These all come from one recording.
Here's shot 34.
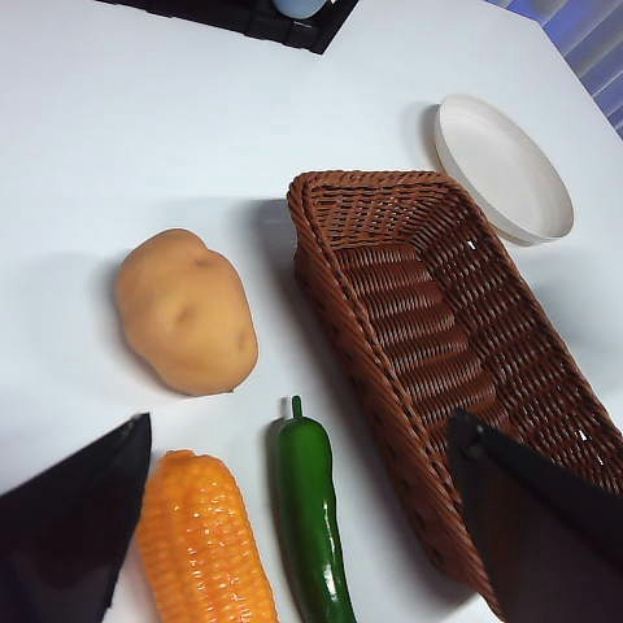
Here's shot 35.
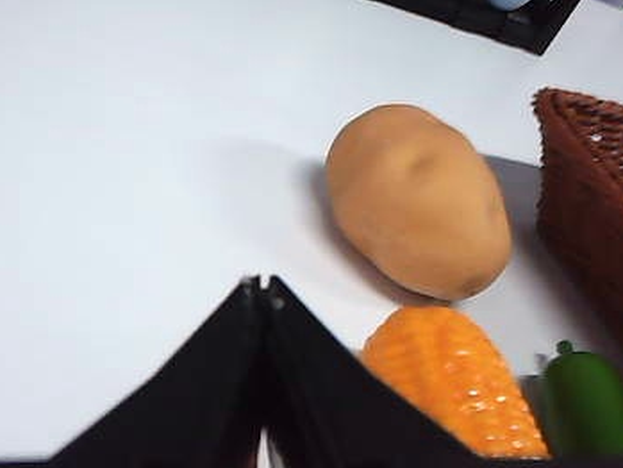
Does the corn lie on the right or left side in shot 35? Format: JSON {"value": "right"}
